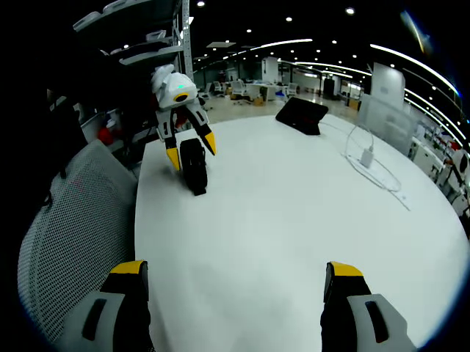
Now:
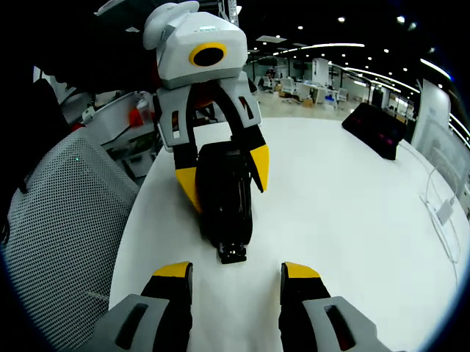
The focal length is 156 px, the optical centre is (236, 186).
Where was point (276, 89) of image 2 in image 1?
[227, 93]
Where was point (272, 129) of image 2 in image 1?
[221, 129]
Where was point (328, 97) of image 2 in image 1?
[279, 93]
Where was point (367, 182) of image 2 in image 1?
[287, 150]
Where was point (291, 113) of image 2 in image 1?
[242, 113]
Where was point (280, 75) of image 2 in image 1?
[231, 78]
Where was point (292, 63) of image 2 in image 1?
[242, 64]
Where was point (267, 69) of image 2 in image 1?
[218, 73]
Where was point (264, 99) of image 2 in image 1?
[216, 103]
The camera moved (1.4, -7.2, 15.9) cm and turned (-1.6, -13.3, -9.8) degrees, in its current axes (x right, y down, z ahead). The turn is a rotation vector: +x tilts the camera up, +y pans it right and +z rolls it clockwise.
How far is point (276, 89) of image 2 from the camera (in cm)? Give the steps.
In image 1: (227, 93)
Lens distortion: too large to triangulate
Depth ≈ 346.6 cm
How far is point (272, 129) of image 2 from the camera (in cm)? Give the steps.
In image 1: (221, 129)
Lens distortion: too large to triangulate
Depth ≈ 37.3 cm
